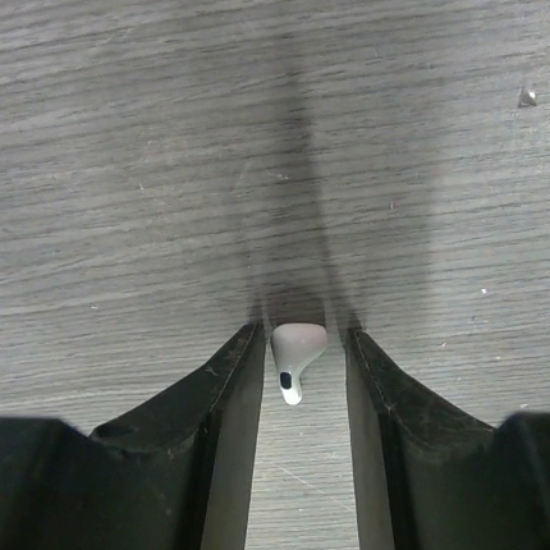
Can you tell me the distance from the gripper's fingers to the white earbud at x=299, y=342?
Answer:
Roughly 0.3 cm.
